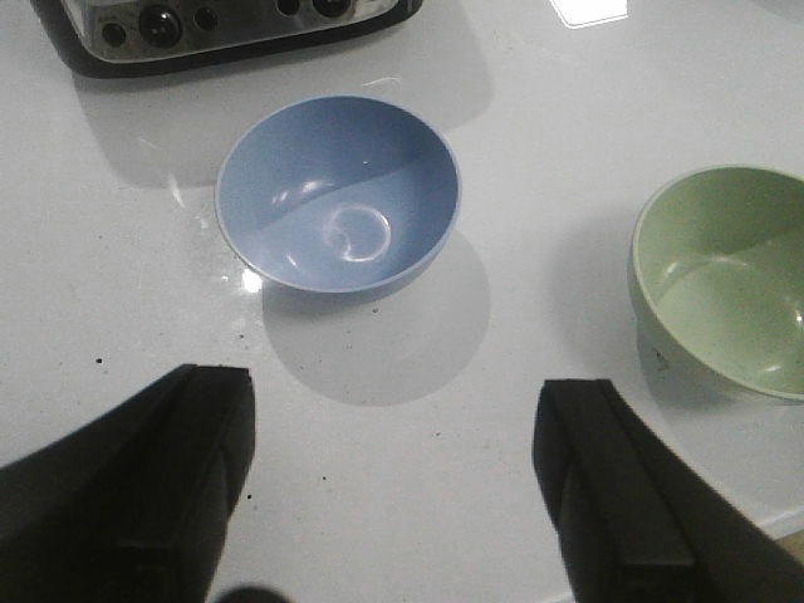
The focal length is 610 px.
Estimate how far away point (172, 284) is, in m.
0.372
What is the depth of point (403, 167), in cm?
38.5
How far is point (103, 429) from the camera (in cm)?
8.6
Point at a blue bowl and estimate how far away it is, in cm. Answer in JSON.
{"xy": [337, 191], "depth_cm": 39.5}
